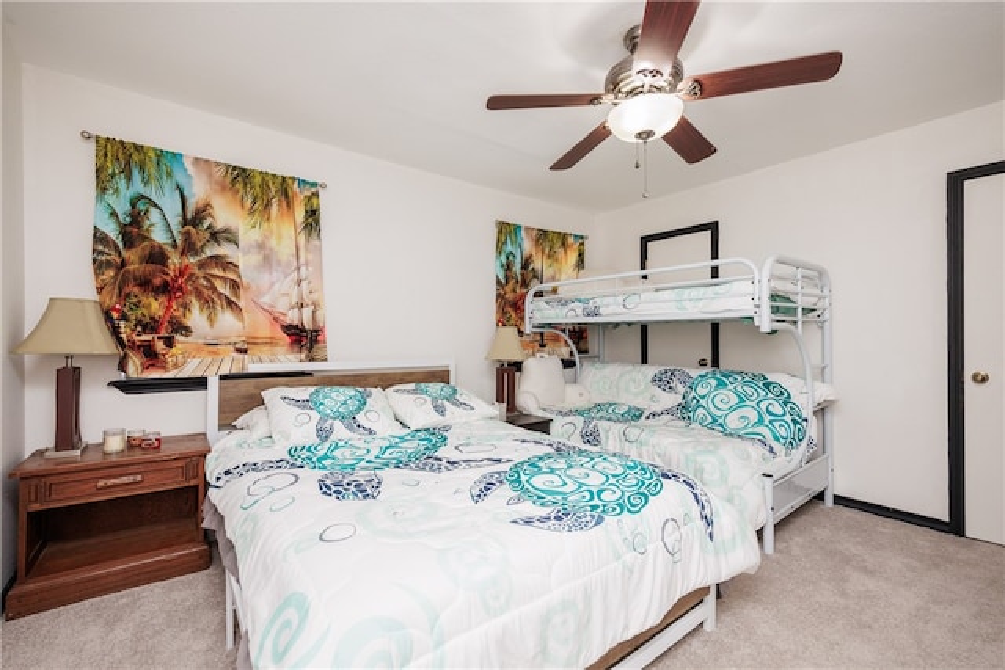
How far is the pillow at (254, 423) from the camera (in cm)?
232.7
